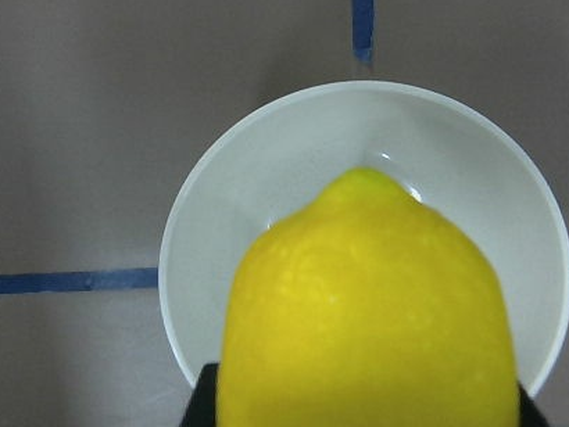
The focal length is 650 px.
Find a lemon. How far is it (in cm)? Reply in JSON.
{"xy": [367, 375], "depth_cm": 12.4}
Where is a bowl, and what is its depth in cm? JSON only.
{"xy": [454, 160], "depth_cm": 26.8}
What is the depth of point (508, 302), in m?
0.262
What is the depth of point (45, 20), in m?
0.299
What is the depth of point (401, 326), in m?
0.128
